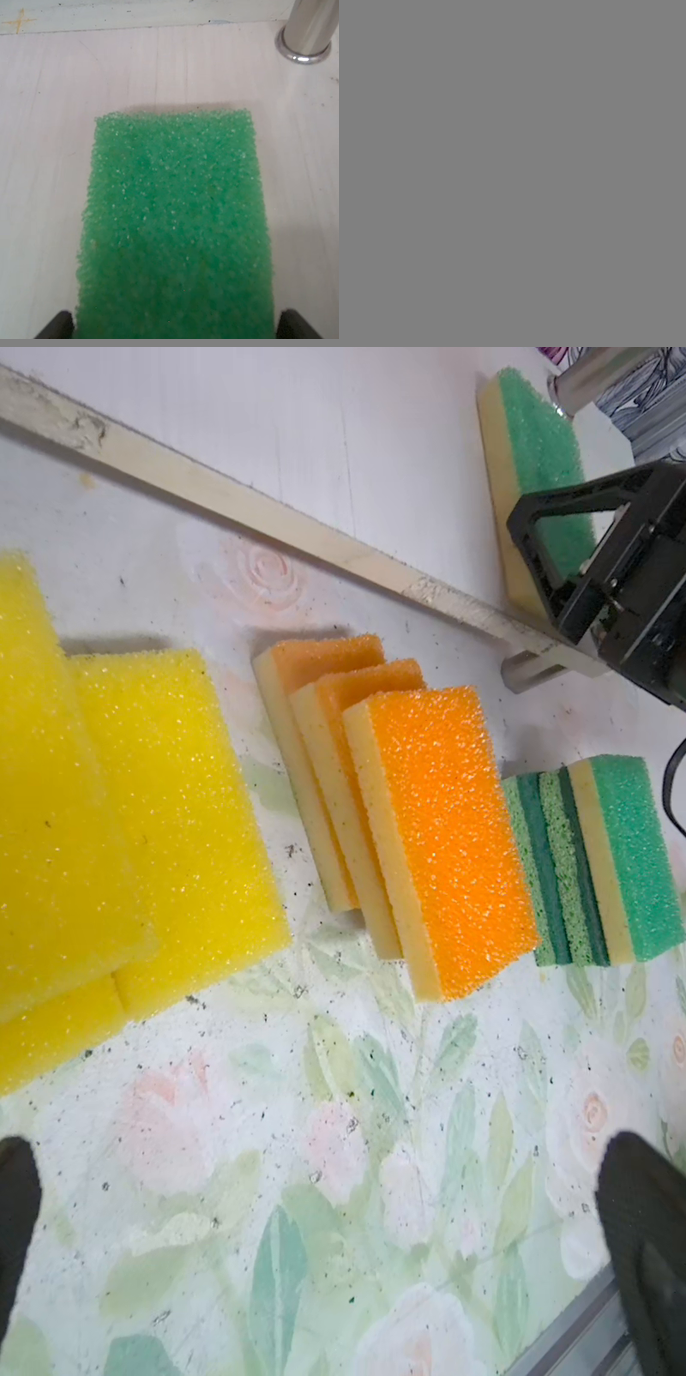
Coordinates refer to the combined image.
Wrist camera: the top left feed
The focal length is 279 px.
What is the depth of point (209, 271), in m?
0.091
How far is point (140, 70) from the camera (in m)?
0.160
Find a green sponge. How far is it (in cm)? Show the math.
Pixel: (173, 226)
Endpoints: (78, 255), (270, 255)
Apparent size = 270 - 78 = 192 px
Physical size ≈ 6.5 cm
Distance from the camera = focal length × physical size / apparent size = 279 × 6.5 / 192 = 9.4 cm
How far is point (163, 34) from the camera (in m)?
0.171
